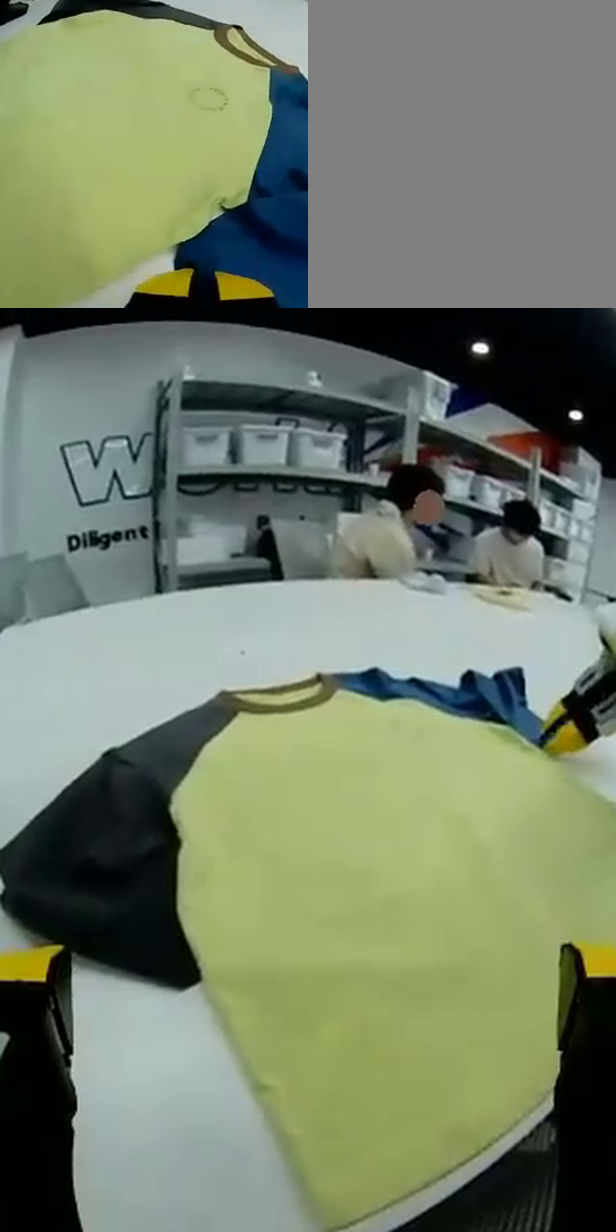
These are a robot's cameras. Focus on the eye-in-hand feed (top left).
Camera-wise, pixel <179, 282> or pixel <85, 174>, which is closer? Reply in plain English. Pixel <179, 282> is nearer.
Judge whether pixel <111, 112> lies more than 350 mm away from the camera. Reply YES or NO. NO
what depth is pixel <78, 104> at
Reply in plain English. The depth is 197 mm.
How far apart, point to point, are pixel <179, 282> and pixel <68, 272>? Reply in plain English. I'd say 64 mm.
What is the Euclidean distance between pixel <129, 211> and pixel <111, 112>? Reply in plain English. I'd say 88 mm.
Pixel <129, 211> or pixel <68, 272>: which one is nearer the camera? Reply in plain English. Pixel <68, 272> is nearer.
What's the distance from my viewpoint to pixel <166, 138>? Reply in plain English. Close to 174 mm.
